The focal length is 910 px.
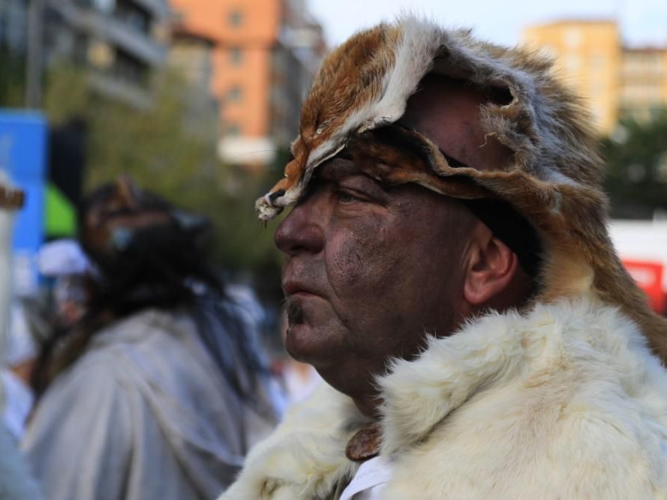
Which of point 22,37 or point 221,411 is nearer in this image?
point 221,411

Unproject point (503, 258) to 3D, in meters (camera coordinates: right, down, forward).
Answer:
(0.28, 0.01, 1.49)

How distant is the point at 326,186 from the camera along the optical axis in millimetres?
1536

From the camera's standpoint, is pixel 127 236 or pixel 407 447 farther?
pixel 127 236

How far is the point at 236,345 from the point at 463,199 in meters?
2.09

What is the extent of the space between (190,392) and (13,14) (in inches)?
1264

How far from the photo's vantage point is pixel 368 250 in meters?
1.46

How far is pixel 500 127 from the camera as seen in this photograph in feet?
4.68

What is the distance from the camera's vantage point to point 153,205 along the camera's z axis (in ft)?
11.7

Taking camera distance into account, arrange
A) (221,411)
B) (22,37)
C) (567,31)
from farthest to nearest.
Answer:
(567,31), (22,37), (221,411)

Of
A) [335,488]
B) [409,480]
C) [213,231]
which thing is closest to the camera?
[409,480]

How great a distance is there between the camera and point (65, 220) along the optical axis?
23.9 ft

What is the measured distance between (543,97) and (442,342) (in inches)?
18.7

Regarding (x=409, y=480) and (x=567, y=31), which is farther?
(x=567, y=31)

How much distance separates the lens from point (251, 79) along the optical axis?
221 feet

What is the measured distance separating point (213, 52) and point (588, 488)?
67251 millimetres

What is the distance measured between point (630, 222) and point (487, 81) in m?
10.8

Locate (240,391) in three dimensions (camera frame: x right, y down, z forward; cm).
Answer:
(-34, 53, 337)

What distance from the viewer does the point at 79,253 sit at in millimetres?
4615

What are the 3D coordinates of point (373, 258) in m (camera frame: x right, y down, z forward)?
(0.06, 0.01, 1.46)

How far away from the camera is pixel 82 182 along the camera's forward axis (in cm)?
793

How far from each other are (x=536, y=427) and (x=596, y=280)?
32cm

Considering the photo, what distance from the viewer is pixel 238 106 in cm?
6678
